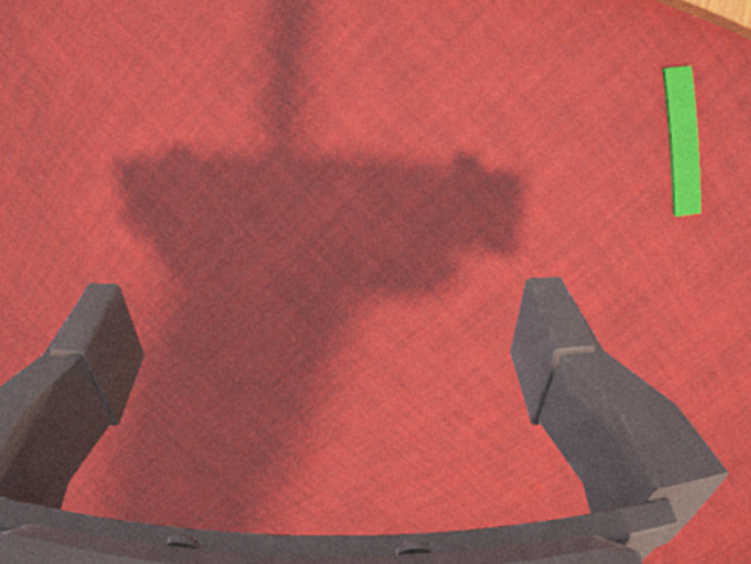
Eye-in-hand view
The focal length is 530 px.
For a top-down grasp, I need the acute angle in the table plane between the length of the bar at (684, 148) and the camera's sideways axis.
about 79°

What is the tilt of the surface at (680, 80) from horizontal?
about 0°

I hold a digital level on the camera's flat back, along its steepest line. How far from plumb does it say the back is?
about 65°

